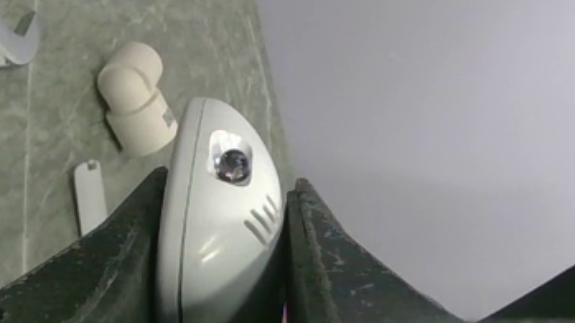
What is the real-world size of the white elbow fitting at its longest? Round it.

7 centimeters.

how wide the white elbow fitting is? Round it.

3 centimeters.

